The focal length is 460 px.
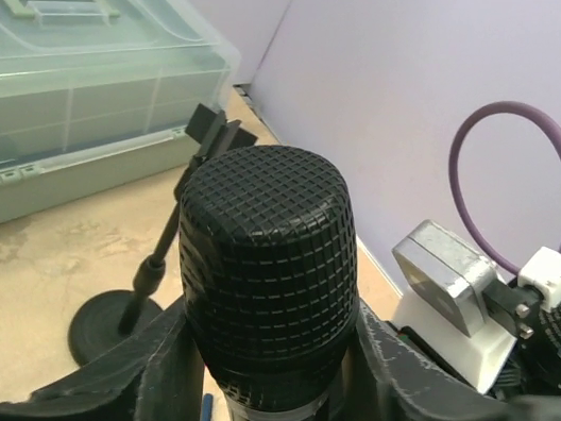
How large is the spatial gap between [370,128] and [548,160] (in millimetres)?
308

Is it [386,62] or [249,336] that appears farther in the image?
[386,62]

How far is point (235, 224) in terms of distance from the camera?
95 millimetres

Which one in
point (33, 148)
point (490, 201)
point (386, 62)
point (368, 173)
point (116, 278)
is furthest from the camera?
point (368, 173)

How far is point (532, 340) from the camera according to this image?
234mm

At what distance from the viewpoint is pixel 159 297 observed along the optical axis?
57.6 cm

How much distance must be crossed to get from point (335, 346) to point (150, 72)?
0.50 m

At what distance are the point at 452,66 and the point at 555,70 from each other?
0.15 metres

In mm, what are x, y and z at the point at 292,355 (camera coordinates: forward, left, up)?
(105, -3, -34)

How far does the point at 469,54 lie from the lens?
685 millimetres

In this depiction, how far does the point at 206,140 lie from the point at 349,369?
0.822 feet

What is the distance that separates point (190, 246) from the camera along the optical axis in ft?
0.34

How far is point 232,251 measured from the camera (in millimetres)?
94

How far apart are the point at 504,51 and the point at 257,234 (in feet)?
2.25

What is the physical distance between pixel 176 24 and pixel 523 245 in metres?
0.58

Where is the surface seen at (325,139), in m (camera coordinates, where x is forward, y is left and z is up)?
(0.915, -0.091, 0.140)

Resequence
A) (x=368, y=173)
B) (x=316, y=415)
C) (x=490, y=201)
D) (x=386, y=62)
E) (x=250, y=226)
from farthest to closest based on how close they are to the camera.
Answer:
(x=368, y=173) > (x=386, y=62) > (x=490, y=201) > (x=316, y=415) > (x=250, y=226)

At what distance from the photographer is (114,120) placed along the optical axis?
1.763ft

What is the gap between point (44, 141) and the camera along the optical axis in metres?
0.48

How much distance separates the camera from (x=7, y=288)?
1.645 ft

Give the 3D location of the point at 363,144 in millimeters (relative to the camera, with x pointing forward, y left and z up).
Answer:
(849, -155, 123)

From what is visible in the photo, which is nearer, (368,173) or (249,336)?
(249,336)

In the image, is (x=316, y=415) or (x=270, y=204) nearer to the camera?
(x=270, y=204)
